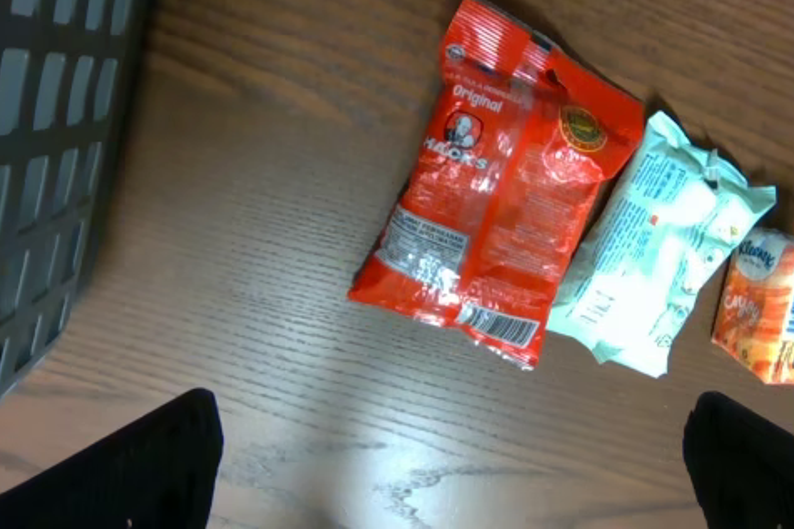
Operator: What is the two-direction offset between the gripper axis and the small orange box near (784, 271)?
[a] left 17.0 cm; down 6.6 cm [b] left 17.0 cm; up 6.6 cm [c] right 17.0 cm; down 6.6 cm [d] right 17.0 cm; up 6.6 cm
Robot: [c] right 17.0 cm; down 6.6 cm
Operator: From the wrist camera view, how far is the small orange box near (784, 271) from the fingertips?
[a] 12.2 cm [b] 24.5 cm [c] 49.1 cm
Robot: [b] 24.5 cm
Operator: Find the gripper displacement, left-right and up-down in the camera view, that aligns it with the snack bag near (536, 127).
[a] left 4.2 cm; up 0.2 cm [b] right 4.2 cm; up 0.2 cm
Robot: [b] right 4.2 cm; up 0.2 cm
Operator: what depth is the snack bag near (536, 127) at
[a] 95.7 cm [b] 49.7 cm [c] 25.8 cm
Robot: [c] 25.8 cm
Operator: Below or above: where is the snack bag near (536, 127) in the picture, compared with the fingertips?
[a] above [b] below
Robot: [a] above
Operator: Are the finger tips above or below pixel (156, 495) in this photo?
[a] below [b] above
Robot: [b] above
